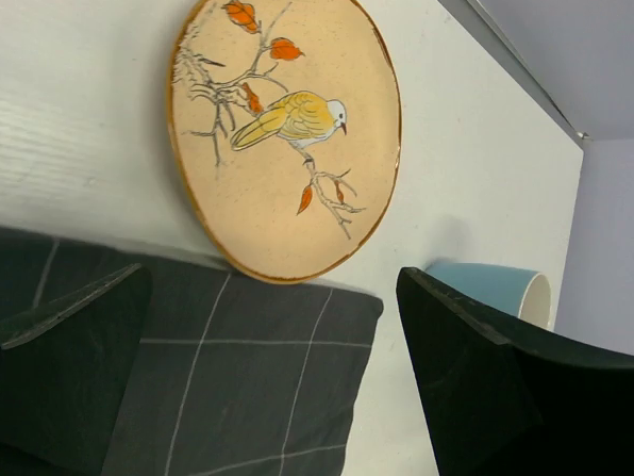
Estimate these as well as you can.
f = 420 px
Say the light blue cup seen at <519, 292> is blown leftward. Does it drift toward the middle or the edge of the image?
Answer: the middle
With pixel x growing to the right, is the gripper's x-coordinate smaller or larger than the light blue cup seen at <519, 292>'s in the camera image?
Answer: smaller
